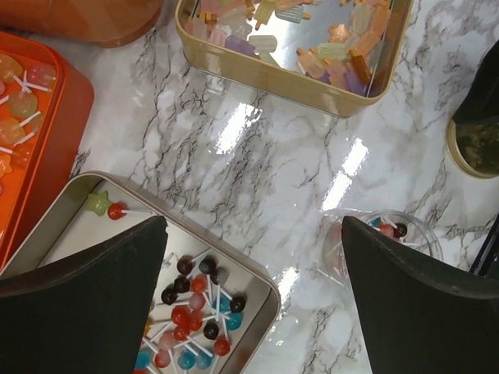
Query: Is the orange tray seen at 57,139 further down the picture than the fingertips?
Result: no
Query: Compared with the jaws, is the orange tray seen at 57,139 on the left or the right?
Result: left
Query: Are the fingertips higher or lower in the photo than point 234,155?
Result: lower
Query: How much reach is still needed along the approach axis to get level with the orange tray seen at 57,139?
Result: approximately 10.4 cm
